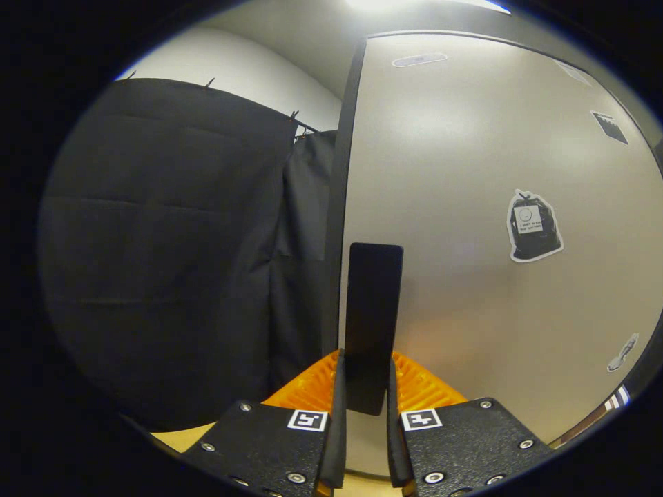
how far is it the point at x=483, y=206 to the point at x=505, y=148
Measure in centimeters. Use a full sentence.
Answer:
The segment joining the point at x=483, y=206 and the point at x=505, y=148 has a length of 5.8 cm.
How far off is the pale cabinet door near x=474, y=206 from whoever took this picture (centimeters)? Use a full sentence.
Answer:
The estimated depth of the pale cabinet door near x=474, y=206 from the camera is 12.4 cm.
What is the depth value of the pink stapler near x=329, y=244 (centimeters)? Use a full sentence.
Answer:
I don't see the pink stapler anywhere in the frame.
